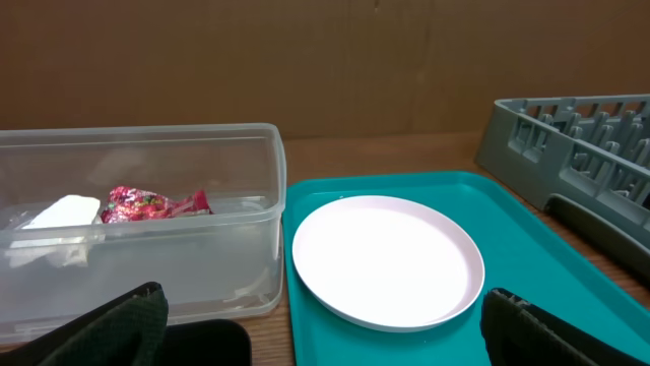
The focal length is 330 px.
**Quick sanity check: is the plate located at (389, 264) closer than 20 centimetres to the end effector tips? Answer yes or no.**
no

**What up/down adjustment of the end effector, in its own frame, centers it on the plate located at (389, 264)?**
down 14.8 centimetres

